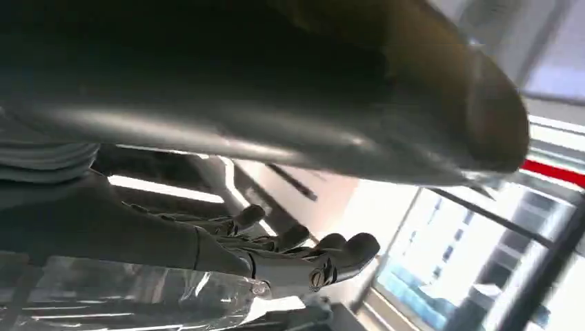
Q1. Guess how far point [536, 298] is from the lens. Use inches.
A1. Somewhere near 92.9 inches.

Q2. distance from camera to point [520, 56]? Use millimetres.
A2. Approximately 935 millimetres.

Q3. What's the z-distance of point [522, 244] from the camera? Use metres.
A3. I'd estimate 2.518 metres.

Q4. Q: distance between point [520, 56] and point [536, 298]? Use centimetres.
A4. I'd say 234.3 centimetres.

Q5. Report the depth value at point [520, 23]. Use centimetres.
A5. Its depth is about 86.2 centimetres.

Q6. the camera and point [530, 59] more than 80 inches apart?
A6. no

